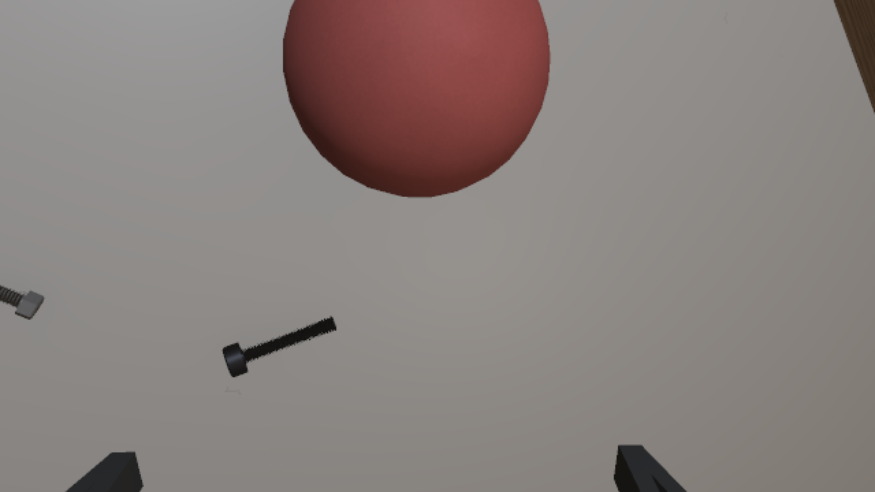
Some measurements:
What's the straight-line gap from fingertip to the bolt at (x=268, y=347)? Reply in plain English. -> Roughly 2.7 inches.
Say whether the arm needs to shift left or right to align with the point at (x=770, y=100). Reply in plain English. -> For the point at (x=770, y=100), it's right.
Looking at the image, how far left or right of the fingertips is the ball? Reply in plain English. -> Best guess: 0.3 inches to the right.
